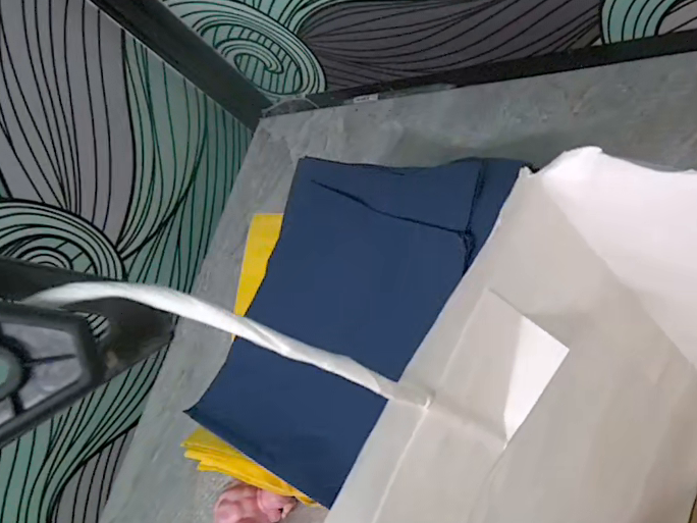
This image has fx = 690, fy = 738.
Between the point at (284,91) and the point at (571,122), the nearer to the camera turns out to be the point at (571,122).
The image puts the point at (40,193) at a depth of 783 mm.
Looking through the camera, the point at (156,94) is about 860 mm away.
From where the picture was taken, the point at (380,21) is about 713 mm away.
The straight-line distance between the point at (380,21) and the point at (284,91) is 194 mm.
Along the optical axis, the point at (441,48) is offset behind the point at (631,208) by 488 mm.
